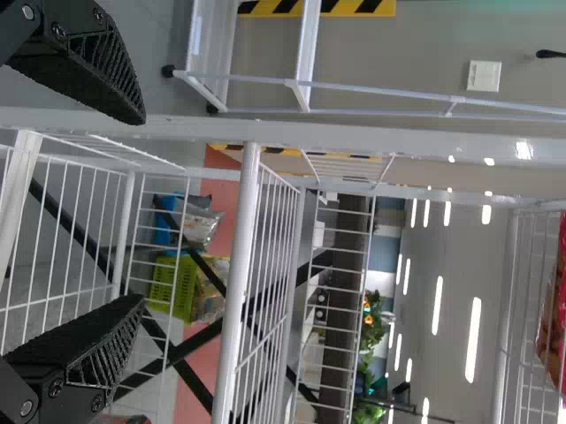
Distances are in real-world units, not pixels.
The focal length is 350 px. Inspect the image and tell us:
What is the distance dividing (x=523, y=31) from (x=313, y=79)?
0.847 metres

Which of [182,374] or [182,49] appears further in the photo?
[182,49]

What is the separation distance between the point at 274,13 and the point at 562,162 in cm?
164.6

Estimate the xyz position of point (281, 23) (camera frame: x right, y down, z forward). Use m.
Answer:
(-0.003, -0.851, 1.583)

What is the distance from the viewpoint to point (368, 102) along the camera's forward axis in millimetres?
1434

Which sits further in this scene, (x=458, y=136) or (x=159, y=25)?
(x=159, y=25)

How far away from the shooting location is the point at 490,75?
135.9 cm

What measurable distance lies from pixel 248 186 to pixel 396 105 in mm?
1331

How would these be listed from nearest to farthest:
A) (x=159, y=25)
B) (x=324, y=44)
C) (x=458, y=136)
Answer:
(x=458, y=136) → (x=159, y=25) → (x=324, y=44)

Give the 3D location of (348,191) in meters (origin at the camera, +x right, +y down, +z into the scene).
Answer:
(0.090, -0.024, 0.476)

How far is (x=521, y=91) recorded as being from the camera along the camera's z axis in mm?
1338

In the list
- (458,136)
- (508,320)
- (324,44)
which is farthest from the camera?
(324,44)

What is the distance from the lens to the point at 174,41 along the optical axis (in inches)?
51.77

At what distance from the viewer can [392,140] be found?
218mm

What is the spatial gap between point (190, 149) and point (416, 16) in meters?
1.121

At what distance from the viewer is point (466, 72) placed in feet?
4.557

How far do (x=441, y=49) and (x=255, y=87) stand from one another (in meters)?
0.798

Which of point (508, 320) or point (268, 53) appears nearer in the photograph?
point (508, 320)

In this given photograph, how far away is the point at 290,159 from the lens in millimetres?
1688

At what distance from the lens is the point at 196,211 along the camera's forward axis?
1322mm

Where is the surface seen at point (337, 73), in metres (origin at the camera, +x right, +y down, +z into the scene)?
(0.239, -0.588, 1.508)

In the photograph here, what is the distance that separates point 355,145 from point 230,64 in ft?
5.083

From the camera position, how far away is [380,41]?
1.480 meters
